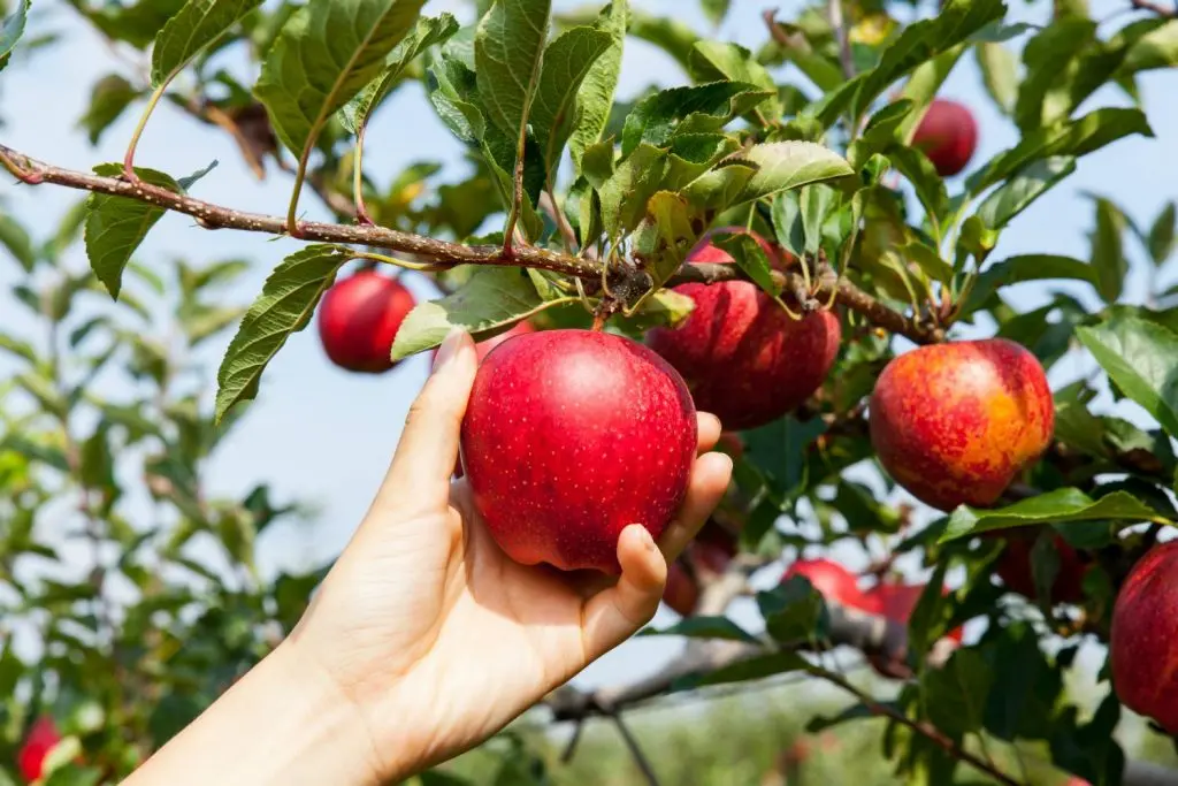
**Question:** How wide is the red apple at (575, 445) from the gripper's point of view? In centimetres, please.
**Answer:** 7.9

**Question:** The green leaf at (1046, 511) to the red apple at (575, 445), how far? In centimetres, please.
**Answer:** 17.4

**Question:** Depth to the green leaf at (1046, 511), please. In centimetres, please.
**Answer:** 64.7

